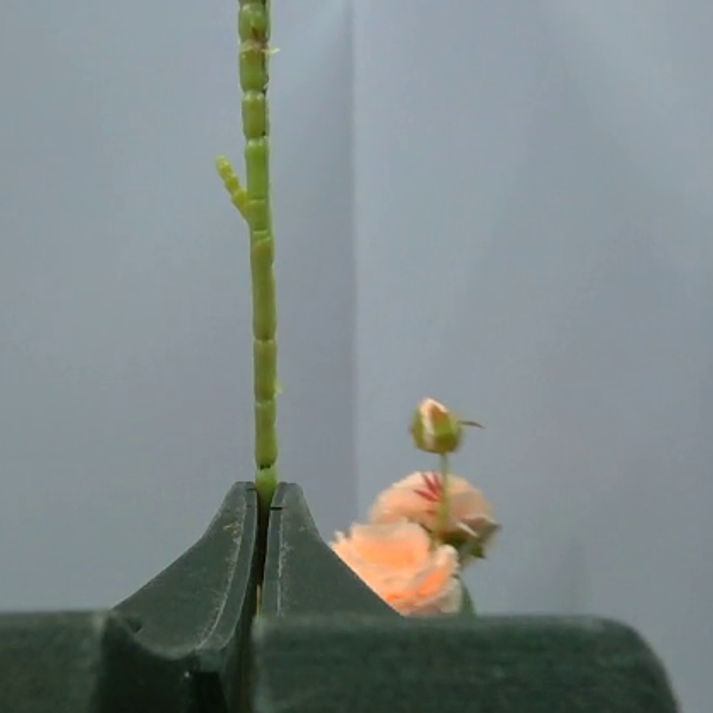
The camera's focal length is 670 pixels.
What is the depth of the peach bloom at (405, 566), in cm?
33.8
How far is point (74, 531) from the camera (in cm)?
57.6
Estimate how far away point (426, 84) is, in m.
0.557
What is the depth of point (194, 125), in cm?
58.1
